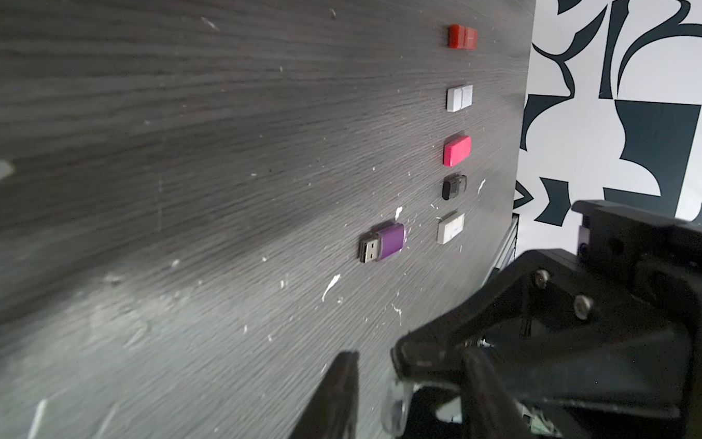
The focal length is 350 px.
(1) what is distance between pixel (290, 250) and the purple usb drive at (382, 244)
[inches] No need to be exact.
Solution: 3
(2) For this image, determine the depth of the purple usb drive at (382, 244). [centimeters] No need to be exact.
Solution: 22
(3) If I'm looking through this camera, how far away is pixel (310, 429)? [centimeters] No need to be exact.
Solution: 7
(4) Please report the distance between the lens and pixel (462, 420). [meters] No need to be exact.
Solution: 0.10
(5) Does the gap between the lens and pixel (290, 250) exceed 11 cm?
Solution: yes
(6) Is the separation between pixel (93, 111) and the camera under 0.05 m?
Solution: no
